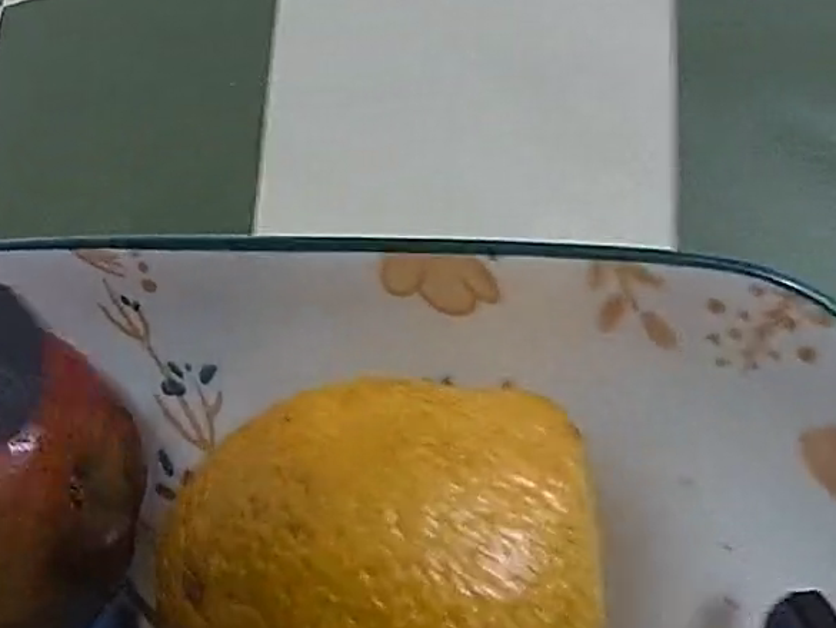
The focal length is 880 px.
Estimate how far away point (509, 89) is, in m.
0.161
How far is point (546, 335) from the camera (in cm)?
13.6
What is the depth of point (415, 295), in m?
0.138
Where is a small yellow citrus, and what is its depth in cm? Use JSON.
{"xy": [377, 567], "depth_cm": 9.8}
